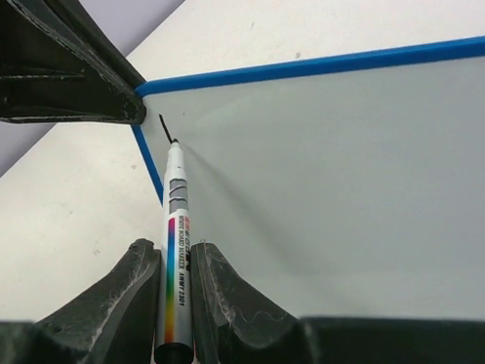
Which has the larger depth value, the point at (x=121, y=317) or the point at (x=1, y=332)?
point at (x=121, y=317)

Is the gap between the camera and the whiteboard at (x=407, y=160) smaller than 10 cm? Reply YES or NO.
NO.

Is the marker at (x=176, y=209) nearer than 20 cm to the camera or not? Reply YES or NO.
YES.

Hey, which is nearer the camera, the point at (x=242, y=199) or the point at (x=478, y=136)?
point at (x=478, y=136)

